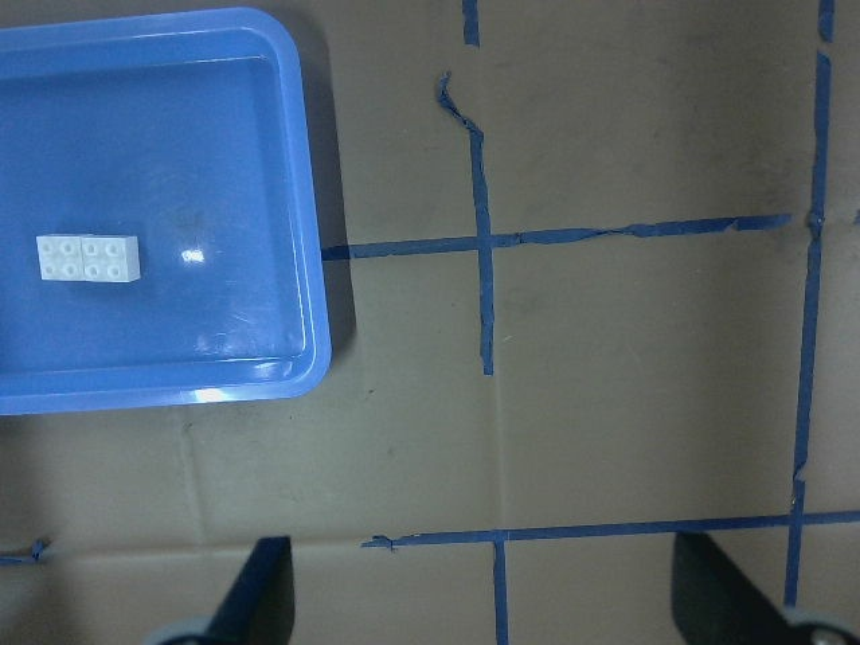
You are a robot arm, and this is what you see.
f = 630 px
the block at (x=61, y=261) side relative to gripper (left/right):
Left.
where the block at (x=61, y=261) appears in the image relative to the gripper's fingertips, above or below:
Above.
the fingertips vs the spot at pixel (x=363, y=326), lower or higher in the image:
Lower.
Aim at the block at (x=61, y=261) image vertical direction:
Up.
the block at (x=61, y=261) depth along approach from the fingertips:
298 millimetres.
